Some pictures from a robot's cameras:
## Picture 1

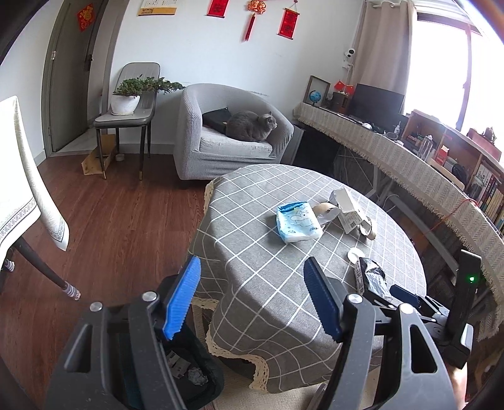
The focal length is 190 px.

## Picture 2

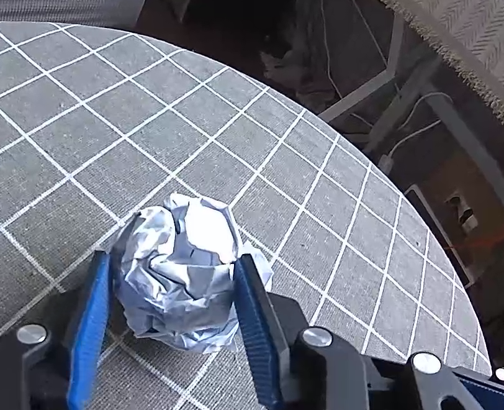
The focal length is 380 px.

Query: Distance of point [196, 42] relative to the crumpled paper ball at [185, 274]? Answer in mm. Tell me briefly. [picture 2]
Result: Roughly 1351 millimeters.
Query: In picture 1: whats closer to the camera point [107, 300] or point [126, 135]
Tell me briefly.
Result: That would be point [107, 300].
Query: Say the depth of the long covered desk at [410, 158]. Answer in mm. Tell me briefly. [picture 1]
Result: About 702 millimeters.
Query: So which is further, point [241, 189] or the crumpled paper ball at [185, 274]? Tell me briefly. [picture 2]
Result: Point [241, 189] is the farther one.
